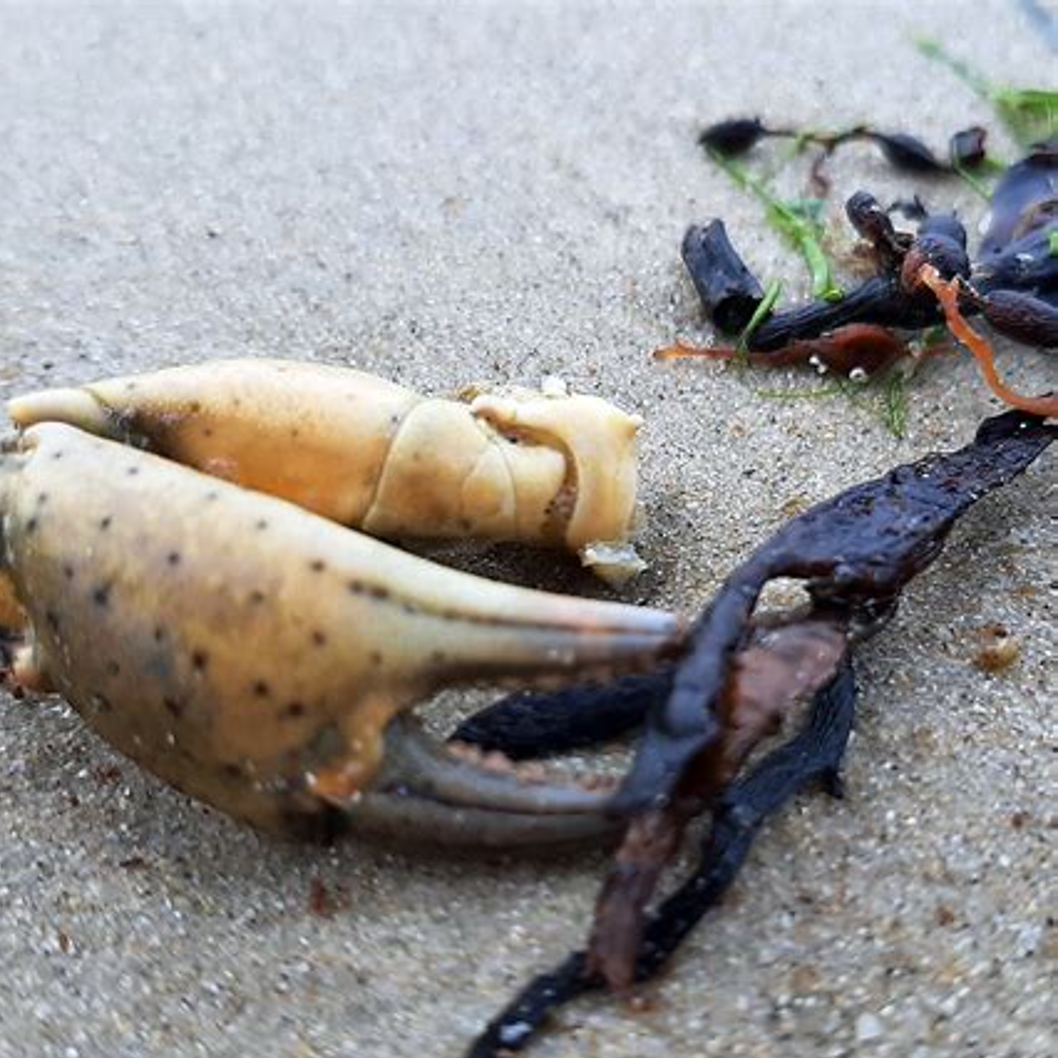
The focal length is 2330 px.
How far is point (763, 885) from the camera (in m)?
0.152
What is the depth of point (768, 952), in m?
0.148
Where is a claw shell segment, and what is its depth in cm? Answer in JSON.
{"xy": [244, 619], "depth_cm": 14.4}
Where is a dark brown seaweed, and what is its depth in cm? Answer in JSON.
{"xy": [696, 721], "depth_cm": 14.3}
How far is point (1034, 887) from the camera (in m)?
0.151
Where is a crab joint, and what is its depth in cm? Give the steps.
Pixel: (381, 450)
Edges: (13, 401), (634, 495)
Size in the image = sqrt((634 - 13)^2 + (495 - 401)^2) = 628 px
Real size ≈ 4.4 cm
Depth = focal length * real size / size in the image = 2330 * 4.4 / 628 = 16.3 cm
